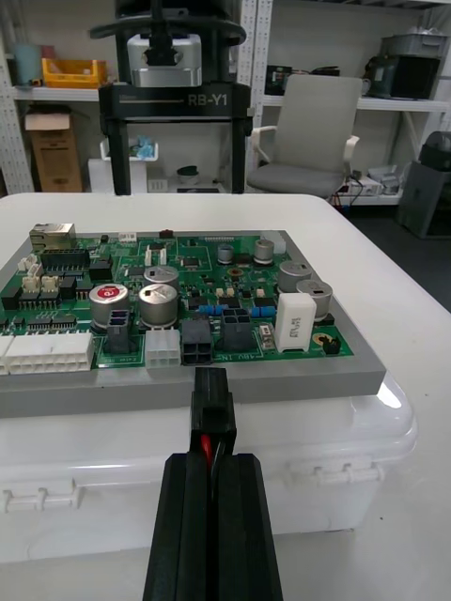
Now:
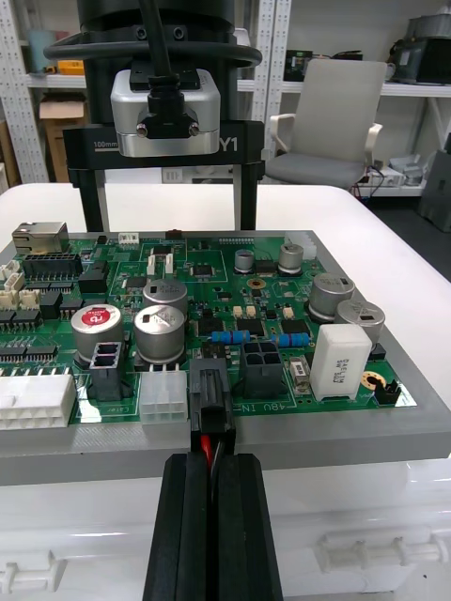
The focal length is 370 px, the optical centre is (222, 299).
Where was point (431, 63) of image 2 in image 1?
[404, 79]
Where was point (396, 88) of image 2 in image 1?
[372, 103]
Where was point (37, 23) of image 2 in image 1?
[22, 38]
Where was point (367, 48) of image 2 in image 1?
[344, 64]
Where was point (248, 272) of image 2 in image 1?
[229, 263]
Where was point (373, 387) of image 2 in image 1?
[322, 343]
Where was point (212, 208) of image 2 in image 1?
[197, 216]
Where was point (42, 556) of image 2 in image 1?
[67, 483]
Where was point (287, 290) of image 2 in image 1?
[260, 277]
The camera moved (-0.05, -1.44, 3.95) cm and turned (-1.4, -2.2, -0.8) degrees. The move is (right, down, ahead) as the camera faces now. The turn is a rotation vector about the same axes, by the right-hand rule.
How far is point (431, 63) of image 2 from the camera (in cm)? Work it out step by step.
Match in image 1: (404, 79)
Lens distortion: small
With the camera's turn undone = (404, 79) rotated by (1.4, 2.2, 0.8) degrees = (428, 65)
Disparity in x = 428 - 431 = -3 px, too small to triangulate
Depth: about 236.8 cm
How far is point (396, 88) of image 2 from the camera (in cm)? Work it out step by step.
Match in image 1: (372, 103)
Lens distortion: small
With the camera's turn undone = (372, 103) rotated by (1.4, 2.2, 0.8) degrees = (394, 90)
Disparity in x = 394 - 396 = -2 px, too small to triangulate
Depth: about 238.8 cm
